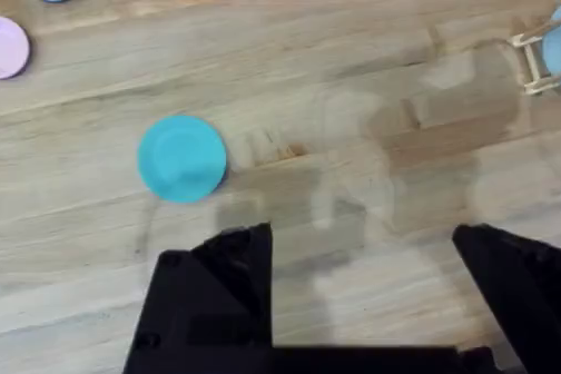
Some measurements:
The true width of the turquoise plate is one hundred nineteen millimetres.
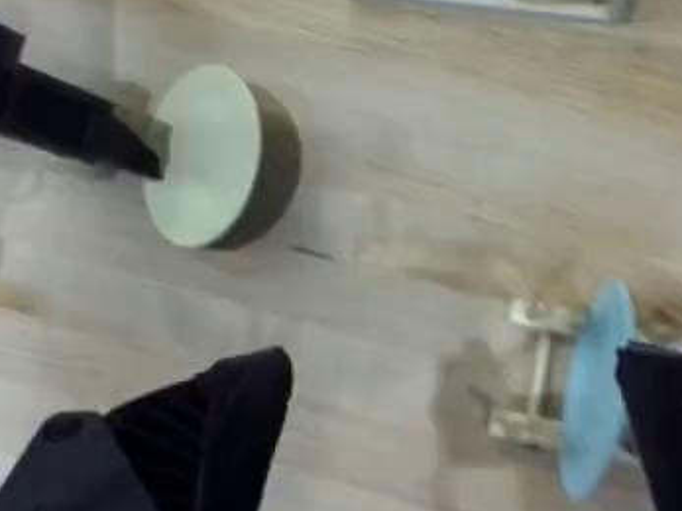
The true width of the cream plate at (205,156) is ninety millimetres.
